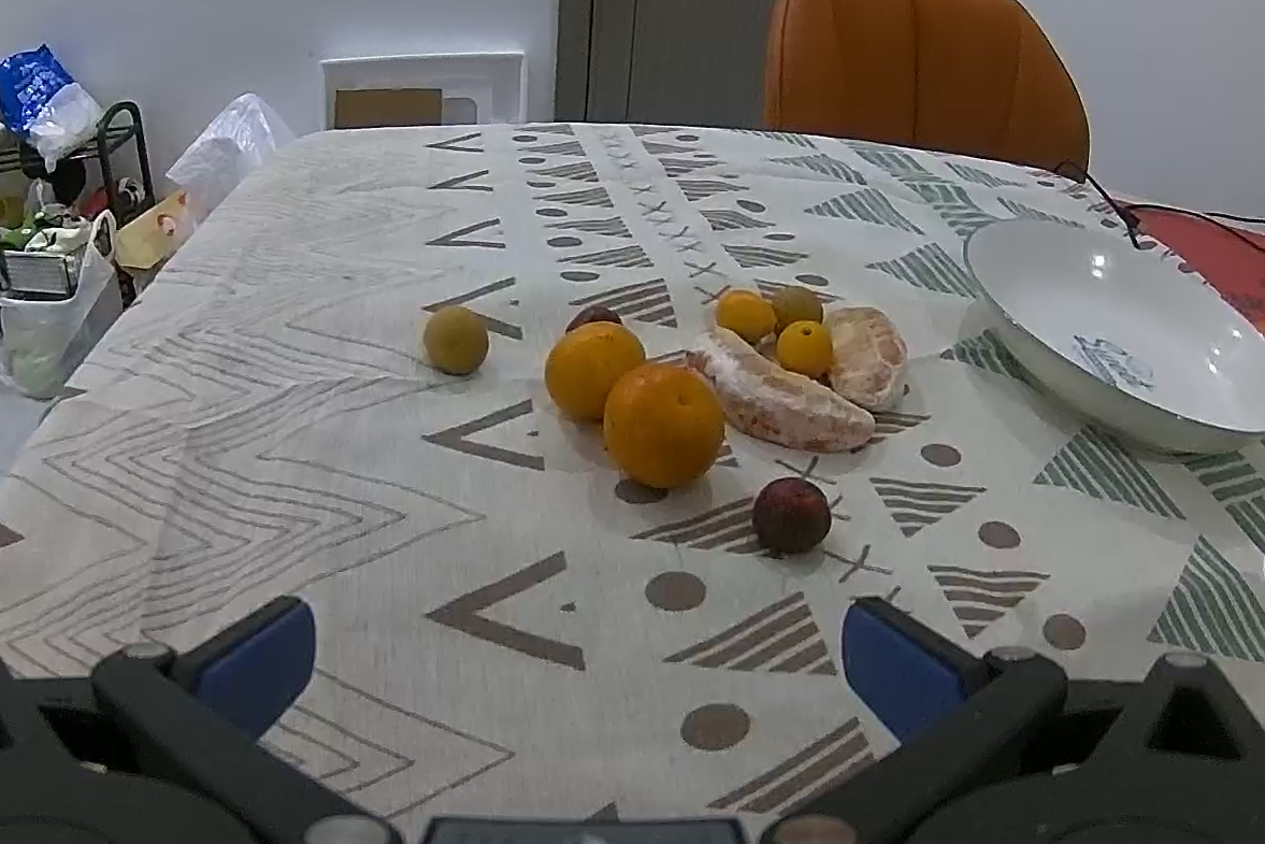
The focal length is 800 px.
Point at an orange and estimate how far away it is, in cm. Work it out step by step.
Location: (664, 416)
Edge pixels: (663, 365), (663, 488)
Span in the image = 488 - 365 = 123 px
Actual span ≈ 4.1 cm
Distance from the camera = focal length * actual span / span in the image = 800 * 4.1 / 123 = 26.7 cm
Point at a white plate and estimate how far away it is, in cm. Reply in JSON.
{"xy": [1106, 324], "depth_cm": 39.1}
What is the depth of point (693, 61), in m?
1.698
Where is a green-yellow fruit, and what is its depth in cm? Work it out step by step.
Location: (456, 339)
Edge pixels: (455, 306), (455, 374)
Span in the image = 374 - 306 = 68 px
Actual span ≈ 2.8 cm
Distance from the camera = focal length * actual span / span in the image = 800 * 2.8 / 68 = 32.9 cm
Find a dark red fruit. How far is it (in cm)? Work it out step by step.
Location: (790, 513)
Edge pixels: (752, 516), (830, 516)
Span in the image = 830 - 752 = 78 px
Actual span ≈ 2.6 cm
Distance from the camera = focal length * actual span / span in the image = 800 * 2.6 / 78 = 26.7 cm
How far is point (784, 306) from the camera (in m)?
0.352
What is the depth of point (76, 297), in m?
1.383
